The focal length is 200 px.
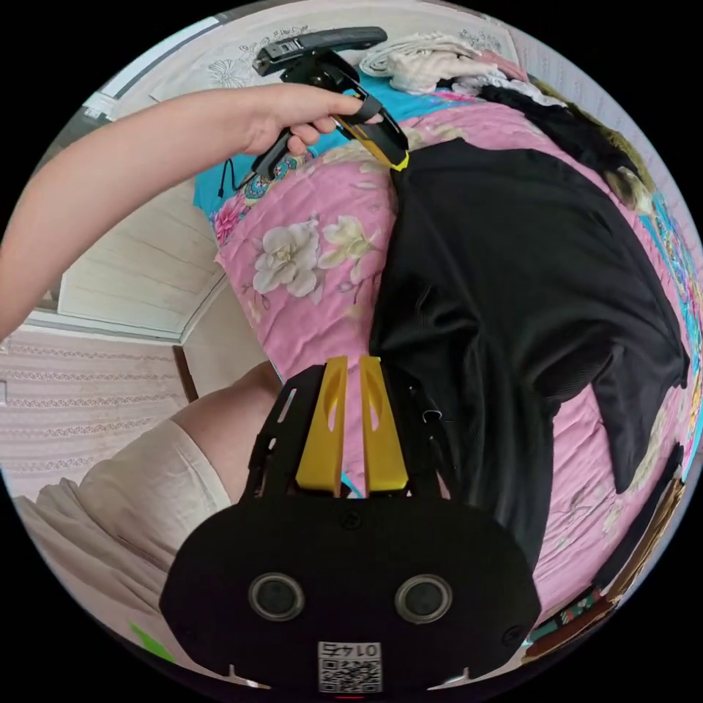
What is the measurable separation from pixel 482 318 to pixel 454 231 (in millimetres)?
83

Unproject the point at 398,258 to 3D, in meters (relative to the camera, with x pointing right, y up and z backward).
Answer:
(0.044, 0.090, -0.171)

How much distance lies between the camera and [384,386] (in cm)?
9.6

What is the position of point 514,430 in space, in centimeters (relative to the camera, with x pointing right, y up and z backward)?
(14.5, -6.3, -13.9)

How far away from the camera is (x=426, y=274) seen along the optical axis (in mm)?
164

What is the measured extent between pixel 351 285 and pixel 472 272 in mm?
111

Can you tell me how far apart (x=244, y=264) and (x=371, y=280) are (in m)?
0.18

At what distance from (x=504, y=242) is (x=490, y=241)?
0.048 feet

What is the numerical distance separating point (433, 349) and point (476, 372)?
0.04 meters

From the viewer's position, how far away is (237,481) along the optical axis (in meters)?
0.20

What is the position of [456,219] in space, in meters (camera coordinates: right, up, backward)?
(0.100, 0.129, -0.150)

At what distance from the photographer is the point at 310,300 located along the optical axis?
0.20m

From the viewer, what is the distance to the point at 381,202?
0.606 ft

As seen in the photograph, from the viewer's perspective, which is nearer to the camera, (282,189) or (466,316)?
(466,316)

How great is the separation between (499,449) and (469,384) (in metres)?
0.07

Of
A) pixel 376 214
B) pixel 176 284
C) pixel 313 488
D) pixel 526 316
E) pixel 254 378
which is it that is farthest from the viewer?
pixel 176 284

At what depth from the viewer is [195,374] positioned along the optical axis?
94.0cm

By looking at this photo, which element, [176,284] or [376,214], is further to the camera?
[176,284]

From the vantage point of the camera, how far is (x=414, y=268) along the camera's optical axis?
0.549ft

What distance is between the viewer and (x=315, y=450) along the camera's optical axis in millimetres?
68

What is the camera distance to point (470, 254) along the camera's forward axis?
0.480 feet

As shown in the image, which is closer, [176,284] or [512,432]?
[512,432]

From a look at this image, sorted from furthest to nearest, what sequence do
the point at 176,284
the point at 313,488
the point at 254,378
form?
the point at 176,284 → the point at 254,378 → the point at 313,488
